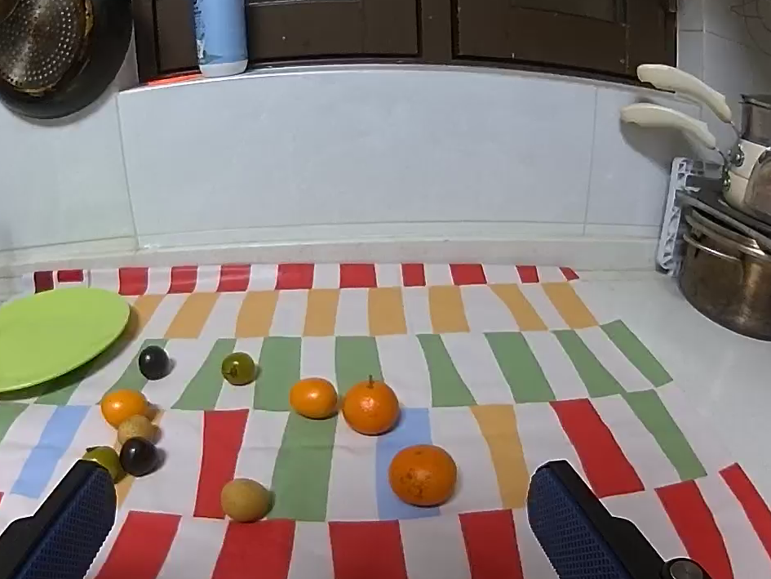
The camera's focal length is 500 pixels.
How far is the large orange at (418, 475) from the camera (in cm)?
30.1
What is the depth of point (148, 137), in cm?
55.1
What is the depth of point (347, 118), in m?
0.544
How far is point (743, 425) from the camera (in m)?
0.314
